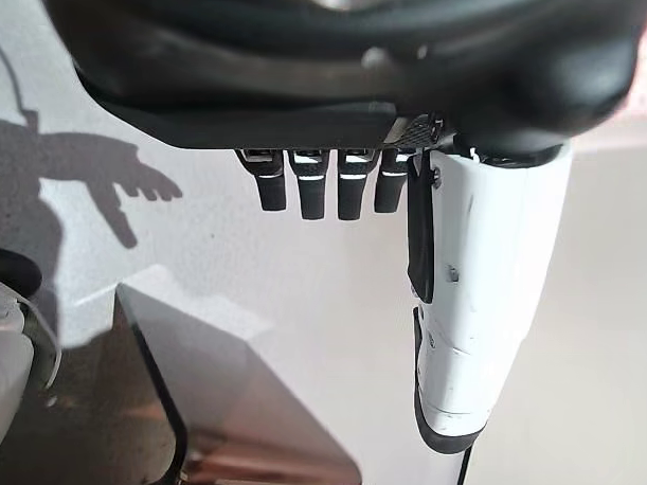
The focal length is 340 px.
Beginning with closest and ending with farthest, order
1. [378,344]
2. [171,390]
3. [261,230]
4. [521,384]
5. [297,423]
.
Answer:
[171,390], [297,423], [261,230], [378,344], [521,384]

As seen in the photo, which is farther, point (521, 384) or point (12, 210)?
point (521, 384)

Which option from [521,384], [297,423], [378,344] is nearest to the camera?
[297,423]

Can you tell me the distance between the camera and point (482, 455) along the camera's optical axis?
64.47 inches

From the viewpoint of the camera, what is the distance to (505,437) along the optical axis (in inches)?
62.30

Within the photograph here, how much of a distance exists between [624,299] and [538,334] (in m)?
0.38

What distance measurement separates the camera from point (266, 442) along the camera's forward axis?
0.34m

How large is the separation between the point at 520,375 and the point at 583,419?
0.29 metres

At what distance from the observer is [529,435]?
1508 mm

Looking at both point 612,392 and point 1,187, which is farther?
point 612,392

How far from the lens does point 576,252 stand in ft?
5.11

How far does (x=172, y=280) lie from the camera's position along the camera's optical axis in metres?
0.61

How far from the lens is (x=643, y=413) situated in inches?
47.85

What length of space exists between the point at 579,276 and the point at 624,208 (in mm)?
356

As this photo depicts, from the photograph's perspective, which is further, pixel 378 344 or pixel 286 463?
pixel 378 344

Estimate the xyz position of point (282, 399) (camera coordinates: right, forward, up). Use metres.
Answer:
(-0.060, 0.505, -0.231)

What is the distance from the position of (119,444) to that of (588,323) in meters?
1.72

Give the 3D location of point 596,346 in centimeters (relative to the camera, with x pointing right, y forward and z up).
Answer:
(115.0, 139.2, -43.9)

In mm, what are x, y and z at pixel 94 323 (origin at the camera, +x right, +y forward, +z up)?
(-350, 536, -124)

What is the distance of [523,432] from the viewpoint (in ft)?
5.02

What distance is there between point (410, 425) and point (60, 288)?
48.07 inches

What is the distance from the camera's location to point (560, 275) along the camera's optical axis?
1581 mm

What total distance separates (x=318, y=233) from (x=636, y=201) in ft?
4.94
